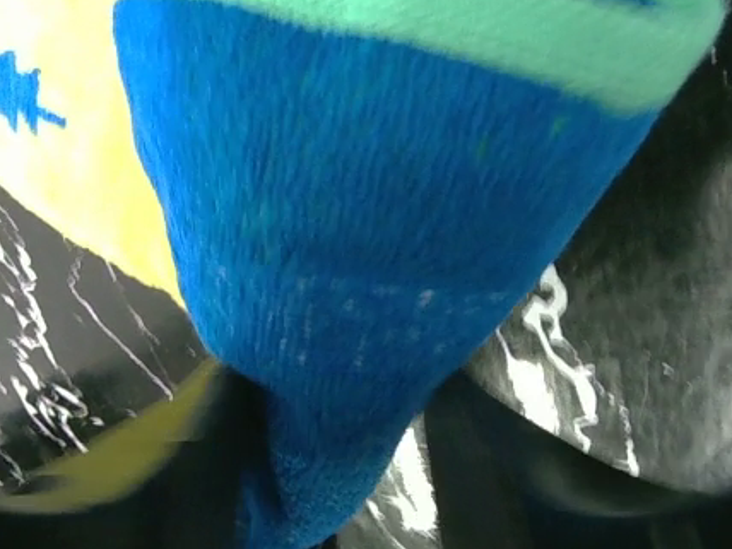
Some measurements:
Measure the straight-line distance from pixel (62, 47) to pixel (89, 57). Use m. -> They're about 0.008 metres apart.
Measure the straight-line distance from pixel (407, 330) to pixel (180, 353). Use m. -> They're about 0.140 metres apart.
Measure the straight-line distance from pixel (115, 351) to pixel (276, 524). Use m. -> They're about 0.134 metres apart.
